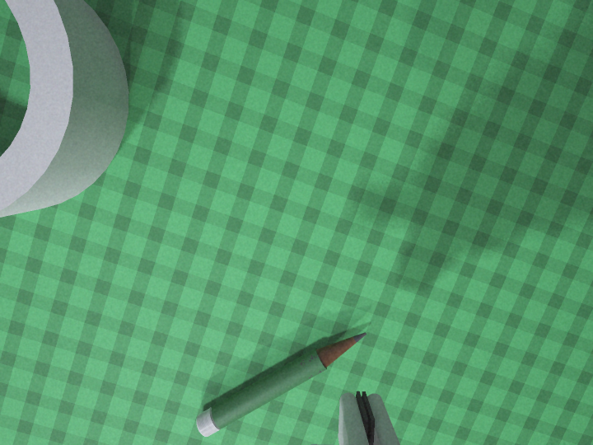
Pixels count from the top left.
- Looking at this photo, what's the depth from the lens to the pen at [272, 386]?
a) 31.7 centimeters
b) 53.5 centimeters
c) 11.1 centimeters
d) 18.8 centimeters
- d
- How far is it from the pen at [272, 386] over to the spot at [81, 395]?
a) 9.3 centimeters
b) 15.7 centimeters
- a
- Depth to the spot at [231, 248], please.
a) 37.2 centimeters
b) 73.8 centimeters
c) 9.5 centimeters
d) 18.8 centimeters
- d
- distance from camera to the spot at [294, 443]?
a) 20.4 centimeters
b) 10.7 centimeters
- a
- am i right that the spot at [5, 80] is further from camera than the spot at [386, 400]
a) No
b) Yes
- a
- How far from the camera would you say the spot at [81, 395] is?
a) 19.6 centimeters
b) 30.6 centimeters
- a
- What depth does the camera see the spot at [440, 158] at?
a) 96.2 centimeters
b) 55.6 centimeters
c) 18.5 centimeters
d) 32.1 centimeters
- c
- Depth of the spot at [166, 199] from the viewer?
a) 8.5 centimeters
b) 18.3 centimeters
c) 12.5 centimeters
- b
